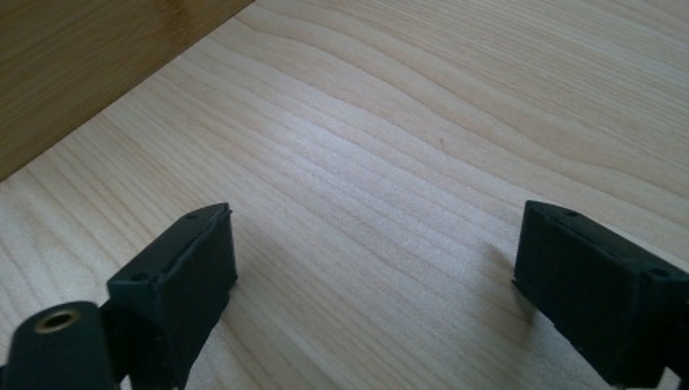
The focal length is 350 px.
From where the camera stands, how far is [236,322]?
0.308ft

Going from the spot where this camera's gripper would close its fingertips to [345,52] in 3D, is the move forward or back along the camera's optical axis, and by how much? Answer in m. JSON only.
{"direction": "forward", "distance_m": 0.032}

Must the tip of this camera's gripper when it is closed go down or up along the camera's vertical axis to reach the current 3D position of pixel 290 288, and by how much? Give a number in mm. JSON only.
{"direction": "down", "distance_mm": 20}

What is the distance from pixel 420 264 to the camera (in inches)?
3.99

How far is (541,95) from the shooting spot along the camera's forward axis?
0.437 ft

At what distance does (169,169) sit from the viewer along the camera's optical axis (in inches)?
4.62

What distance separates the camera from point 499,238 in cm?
10.5

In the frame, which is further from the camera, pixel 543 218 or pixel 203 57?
pixel 203 57

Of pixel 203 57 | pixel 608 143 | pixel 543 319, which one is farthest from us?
pixel 203 57

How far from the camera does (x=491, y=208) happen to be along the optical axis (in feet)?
0.360

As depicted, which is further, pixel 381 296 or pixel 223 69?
pixel 223 69

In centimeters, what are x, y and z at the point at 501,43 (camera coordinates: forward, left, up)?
(14.7, -6.6, 6.4)

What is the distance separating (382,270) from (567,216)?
48 mm

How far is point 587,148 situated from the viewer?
121 millimetres

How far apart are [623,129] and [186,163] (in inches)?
6.04

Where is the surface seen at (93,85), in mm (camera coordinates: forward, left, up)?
(122, 87, 38)

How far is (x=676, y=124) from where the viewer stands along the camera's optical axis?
0.414 ft

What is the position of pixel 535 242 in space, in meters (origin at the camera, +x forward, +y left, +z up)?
(0.079, -0.043, -0.011)

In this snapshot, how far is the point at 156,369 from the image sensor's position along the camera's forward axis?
5.9 cm

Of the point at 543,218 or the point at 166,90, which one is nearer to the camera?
the point at 543,218

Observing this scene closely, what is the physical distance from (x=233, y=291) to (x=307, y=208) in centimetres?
3.2

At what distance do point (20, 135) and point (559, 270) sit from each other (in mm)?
156

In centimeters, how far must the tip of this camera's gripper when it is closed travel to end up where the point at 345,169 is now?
1.8

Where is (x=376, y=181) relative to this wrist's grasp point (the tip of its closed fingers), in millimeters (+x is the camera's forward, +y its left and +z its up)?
(2, -2, 11)

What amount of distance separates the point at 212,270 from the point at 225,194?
1.68 inches

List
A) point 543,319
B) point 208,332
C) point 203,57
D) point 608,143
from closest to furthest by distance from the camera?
point 208,332 < point 543,319 < point 608,143 < point 203,57

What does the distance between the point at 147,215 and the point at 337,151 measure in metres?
0.063
